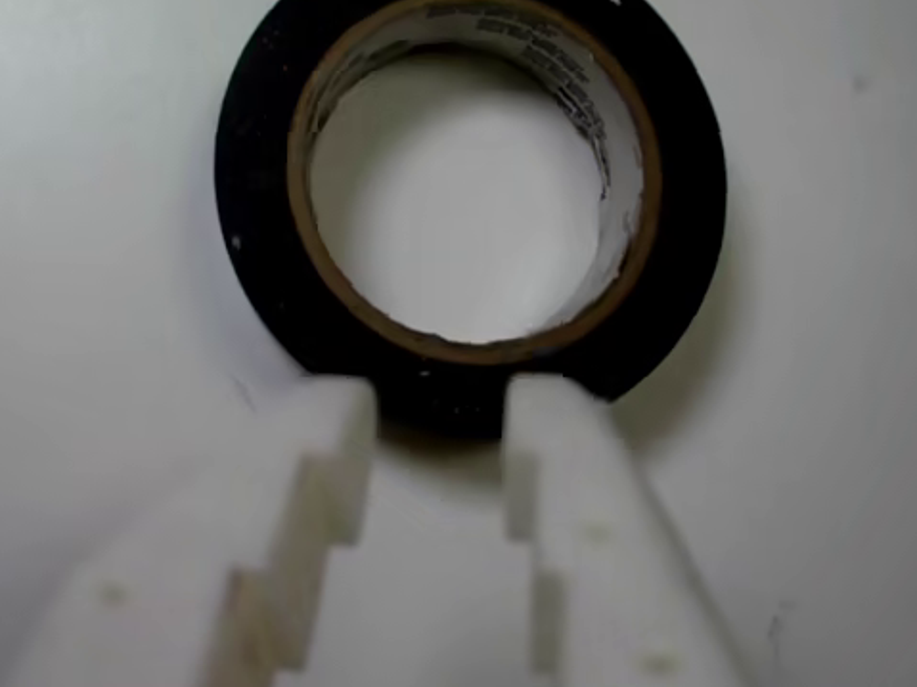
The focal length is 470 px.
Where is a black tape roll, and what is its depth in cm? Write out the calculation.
Position in the image: (261, 190)
Edges: (228, 256), (708, 98)
Span in the image = sqrt((708 - 228)**2 + (256 - 98)**2) = 505 px
Real span ~ 18.1 cm
Distance = focal length * real span / span in the image = 470 * 18.1 / 505 = 16.8 cm
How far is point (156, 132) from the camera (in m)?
0.18
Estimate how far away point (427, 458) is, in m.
0.17
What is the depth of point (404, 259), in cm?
18.9
